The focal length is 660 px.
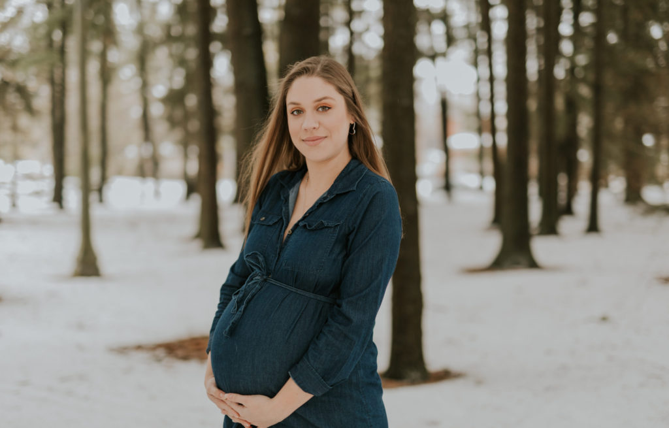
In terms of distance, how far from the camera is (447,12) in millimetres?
31344

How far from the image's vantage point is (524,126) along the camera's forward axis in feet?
44.7

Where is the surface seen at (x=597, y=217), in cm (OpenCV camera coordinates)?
(787, 12, 1961)

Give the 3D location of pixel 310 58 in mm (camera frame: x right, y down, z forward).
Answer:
(-89, -580, 2443)

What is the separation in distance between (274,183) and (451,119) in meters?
73.6

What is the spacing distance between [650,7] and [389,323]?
38.9 ft

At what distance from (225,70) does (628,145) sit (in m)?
20.8

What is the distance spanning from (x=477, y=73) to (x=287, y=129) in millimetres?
29743

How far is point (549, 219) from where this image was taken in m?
19.0

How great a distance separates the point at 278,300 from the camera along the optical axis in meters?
2.23

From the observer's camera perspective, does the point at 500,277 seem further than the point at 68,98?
No

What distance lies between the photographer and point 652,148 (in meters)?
20.8

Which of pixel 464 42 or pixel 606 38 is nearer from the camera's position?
pixel 606 38

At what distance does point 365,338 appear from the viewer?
217 cm

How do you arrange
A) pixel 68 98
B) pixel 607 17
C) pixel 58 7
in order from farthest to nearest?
1. pixel 68 98
2. pixel 607 17
3. pixel 58 7

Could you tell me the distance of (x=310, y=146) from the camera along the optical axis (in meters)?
2.35

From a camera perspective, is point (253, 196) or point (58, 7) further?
point (58, 7)

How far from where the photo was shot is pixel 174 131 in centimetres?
3544

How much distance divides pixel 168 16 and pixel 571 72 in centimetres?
1848

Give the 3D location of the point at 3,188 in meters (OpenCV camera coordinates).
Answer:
(-14.90, -1.15, 29.50)

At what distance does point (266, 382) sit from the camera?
7.23ft

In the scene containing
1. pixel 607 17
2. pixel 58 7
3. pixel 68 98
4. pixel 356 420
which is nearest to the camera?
pixel 356 420

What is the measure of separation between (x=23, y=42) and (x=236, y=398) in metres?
16.3
